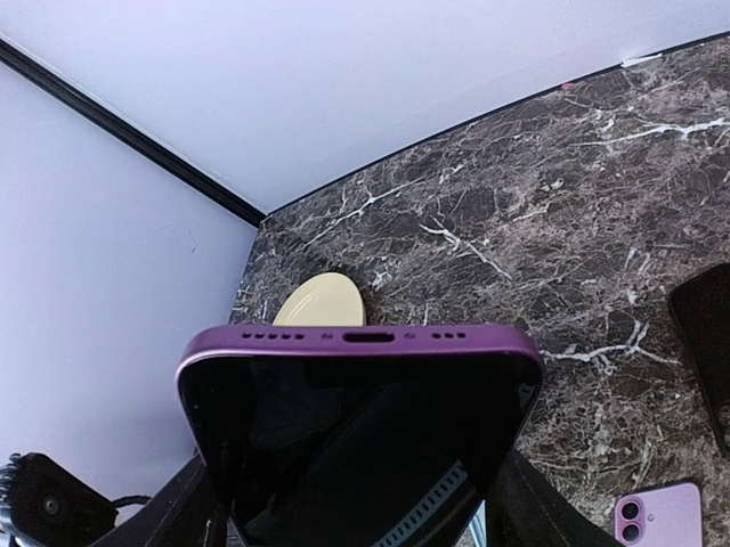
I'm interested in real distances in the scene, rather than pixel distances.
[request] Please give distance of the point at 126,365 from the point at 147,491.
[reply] approx. 25.5 centimetres
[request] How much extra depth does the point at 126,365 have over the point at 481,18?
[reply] approx. 22.2 centimetres
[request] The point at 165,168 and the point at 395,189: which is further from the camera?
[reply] the point at 165,168
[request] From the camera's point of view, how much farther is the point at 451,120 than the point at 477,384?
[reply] approx. 52.6 centimetres
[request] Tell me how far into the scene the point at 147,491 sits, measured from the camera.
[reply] approx. 60.8 centimetres
